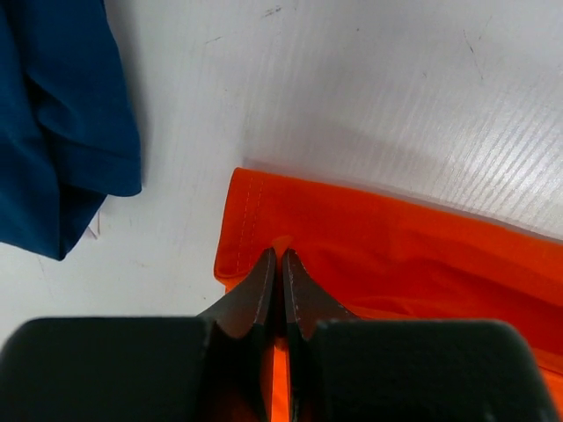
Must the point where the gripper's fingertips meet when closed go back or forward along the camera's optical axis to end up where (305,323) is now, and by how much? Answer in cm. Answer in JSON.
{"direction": "back", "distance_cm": 7.8}

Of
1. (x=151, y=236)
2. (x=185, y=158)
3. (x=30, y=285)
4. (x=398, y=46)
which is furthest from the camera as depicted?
(x=30, y=285)

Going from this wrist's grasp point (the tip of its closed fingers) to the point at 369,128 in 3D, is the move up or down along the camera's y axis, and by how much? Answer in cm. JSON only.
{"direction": "up", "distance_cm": 6.0}

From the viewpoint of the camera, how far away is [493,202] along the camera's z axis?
164 mm

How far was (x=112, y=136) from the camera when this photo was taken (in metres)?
0.185

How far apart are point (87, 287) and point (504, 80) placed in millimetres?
310

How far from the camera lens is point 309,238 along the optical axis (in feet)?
0.621

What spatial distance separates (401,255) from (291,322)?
12.1 centimetres

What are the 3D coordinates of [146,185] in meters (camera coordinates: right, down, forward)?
(-0.088, -0.020, 0.222)

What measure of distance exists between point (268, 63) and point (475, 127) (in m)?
0.102

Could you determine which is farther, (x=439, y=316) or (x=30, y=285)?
(x=30, y=285)

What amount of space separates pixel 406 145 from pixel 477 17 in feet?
0.189

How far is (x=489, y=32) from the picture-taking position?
140 millimetres

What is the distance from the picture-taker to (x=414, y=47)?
0.490ft

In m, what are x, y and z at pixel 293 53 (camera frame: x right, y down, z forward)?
(0.005, -0.078, 0.165)

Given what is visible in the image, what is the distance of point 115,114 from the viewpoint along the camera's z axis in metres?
0.177

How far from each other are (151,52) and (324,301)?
6.63 inches

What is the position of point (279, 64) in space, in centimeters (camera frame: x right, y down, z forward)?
(-0.2, -7.4, 16.8)

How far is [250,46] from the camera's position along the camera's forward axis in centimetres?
16.9

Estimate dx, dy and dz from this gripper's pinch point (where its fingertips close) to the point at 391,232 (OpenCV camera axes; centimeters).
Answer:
(5.7, -0.9, 2.8)

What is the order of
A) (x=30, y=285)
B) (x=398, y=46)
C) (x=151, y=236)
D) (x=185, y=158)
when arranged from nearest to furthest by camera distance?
(x=398, y=46)
(x=185, y=158)
(x=151, y=236)
(x=30, y=285)

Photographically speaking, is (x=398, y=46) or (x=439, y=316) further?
(x=439, y=316)

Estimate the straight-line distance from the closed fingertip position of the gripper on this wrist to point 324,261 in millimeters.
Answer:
48

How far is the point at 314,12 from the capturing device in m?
0.155

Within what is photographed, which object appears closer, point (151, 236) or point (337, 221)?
point (337, 221)

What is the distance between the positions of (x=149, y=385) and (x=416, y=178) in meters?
0.164

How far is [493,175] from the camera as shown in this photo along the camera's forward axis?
160mm
